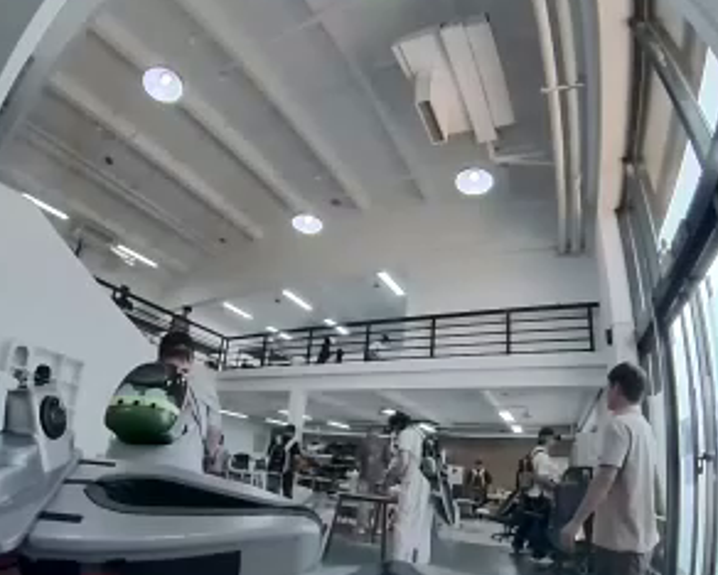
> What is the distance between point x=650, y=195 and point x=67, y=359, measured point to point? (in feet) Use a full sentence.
A string stretched from point x=650, y=195 to point x=67, y=359 would measure 22.4 ft.
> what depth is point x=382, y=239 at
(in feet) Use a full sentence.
The depth at point x=382, y=239 is 21.7 ft.
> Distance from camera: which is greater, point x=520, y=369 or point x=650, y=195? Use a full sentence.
Comparing how far point x=520, y=369 and point x=650, y=195 are from the camera, the farther is point x=520, y=369.
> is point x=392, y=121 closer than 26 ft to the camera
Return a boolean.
true
